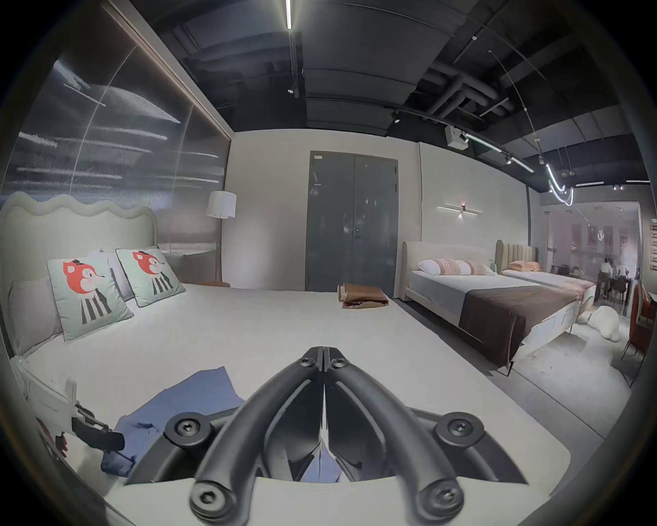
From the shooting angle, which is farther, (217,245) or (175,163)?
(217,245)

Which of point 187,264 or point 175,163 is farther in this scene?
point 187,264

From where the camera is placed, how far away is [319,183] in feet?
9.301

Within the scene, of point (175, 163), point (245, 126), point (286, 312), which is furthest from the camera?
point (245, 126)

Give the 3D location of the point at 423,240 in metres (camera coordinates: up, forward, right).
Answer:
(0.404, 3.026, 1.600)

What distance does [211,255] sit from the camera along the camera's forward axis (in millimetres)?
2518

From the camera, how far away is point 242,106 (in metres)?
2.601

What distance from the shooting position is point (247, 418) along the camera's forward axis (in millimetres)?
50

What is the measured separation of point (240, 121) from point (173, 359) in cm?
375.6

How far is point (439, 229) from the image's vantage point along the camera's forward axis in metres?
3.016

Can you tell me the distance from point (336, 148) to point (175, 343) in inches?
125.42

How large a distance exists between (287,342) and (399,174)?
314.9cm

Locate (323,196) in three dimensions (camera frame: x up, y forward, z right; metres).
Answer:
(1.030, 2.863, -0.083)

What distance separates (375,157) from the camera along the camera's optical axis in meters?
2.832

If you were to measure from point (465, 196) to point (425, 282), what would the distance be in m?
2.133

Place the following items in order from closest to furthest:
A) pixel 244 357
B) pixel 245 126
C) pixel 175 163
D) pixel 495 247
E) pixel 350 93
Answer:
pixel 244 357 < pixel 175 163 < pixel 350 93 < pixel 245 126 < pixel 495 247

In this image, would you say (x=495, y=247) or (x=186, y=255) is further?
(x=495, y=247)

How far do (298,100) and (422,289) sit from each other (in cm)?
367.5

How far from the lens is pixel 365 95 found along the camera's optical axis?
1.843 meters

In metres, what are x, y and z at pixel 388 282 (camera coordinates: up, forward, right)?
(-0.298, 3.095, 0.984)

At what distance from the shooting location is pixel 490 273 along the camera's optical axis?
251.4cm

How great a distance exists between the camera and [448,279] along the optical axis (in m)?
2.122

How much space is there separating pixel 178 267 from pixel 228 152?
210.9cm
